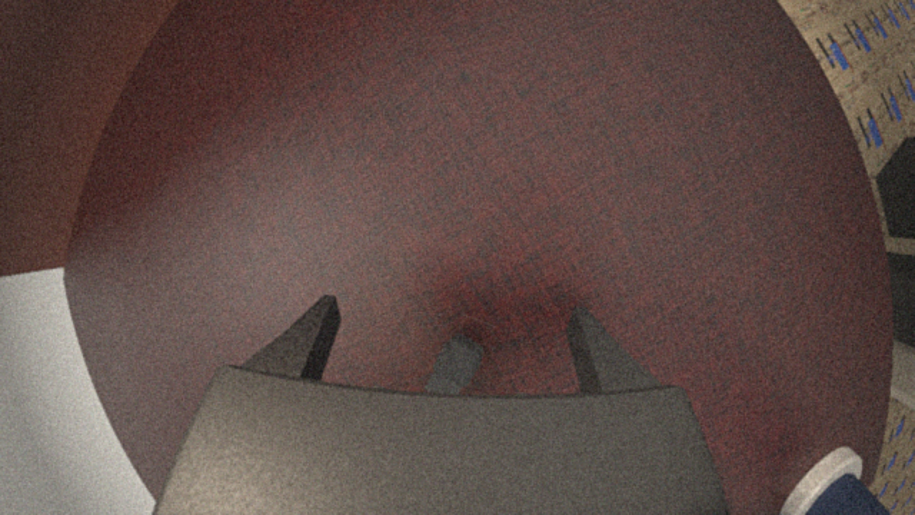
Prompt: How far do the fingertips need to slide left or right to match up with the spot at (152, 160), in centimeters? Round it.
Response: left by 31 centimeters

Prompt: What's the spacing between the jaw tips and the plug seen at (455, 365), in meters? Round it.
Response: 0.04 meters

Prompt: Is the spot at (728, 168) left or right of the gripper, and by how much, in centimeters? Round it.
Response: right by 14 centimeters

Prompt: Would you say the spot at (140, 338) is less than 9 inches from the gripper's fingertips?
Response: no

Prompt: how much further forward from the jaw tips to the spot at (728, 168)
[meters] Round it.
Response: 0.05 meters

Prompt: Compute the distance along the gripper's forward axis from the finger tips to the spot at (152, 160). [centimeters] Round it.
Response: 15 centimeters

